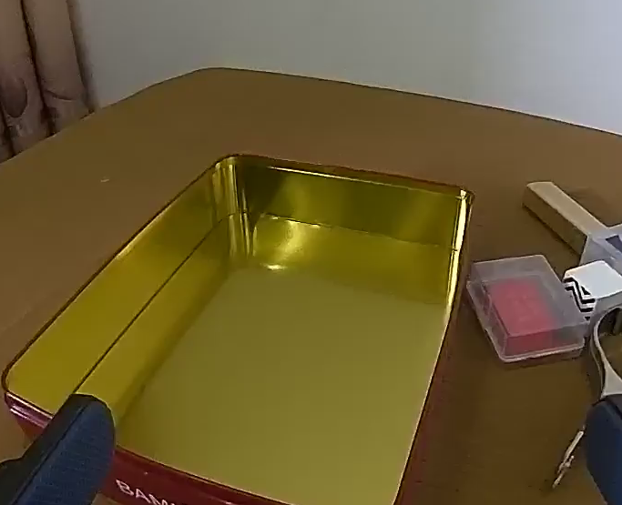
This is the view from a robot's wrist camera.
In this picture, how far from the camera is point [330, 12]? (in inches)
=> 26.5
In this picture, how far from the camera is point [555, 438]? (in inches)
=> 10.1
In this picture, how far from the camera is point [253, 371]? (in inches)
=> 11.9
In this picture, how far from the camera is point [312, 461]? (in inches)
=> 10.0
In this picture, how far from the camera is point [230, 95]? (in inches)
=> 27.4
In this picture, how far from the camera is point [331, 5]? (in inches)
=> 26.2
